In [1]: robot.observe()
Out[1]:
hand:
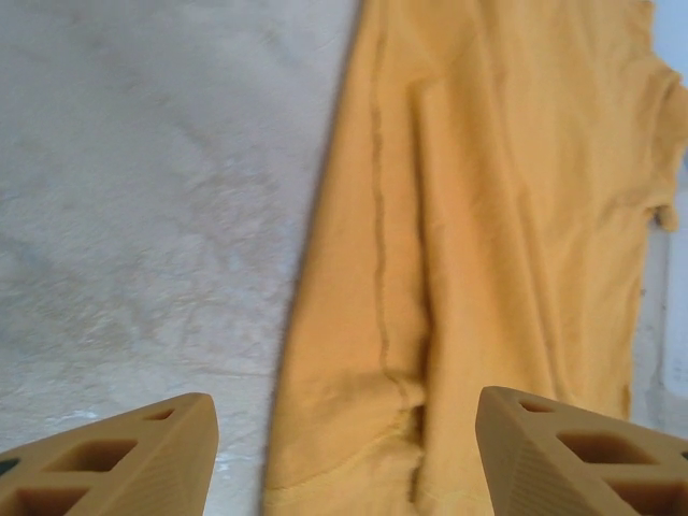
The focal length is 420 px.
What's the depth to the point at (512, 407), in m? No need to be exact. approx. 0.08m
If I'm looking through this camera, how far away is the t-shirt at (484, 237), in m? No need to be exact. approx. 0.29m
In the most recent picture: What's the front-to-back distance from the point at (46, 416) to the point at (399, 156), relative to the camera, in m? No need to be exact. approx. 0.10m
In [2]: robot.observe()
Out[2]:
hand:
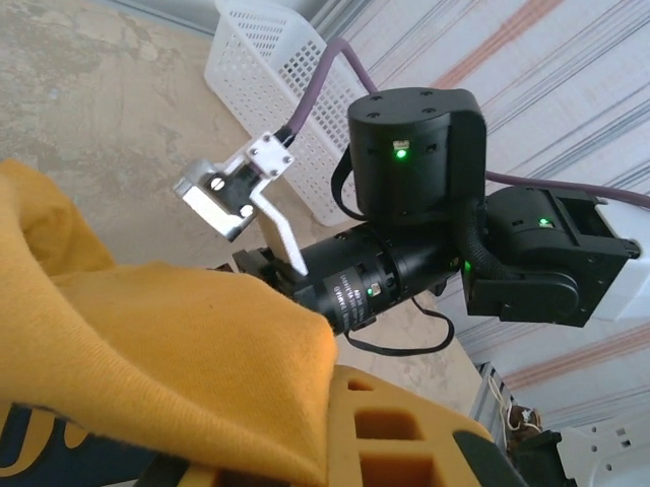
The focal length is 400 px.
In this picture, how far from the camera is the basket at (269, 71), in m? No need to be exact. approx. 0.46m
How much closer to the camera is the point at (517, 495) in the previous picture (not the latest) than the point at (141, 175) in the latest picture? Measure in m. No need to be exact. 0.31m
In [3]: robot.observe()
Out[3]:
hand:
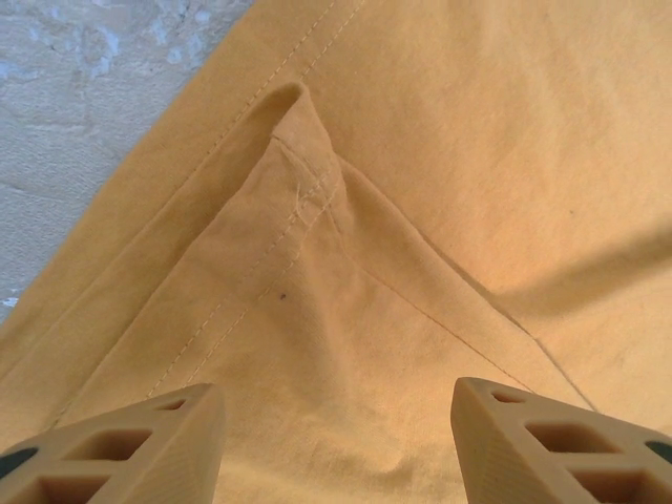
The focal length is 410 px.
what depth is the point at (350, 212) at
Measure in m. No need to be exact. approx. 0.12m
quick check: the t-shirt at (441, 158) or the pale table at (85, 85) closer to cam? the pale table
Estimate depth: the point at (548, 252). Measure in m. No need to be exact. approx. 0.15m
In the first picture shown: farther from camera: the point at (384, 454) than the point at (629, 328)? no
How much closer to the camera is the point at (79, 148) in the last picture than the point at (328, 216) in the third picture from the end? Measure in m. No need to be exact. 0.11m
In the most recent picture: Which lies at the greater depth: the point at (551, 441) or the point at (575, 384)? the point at (575, 384)
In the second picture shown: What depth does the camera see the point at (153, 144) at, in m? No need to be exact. approx. 0.42m
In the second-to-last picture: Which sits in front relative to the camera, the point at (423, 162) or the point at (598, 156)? the point at (423, 162)
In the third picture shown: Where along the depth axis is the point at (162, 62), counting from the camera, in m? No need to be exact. approx. 0.10m
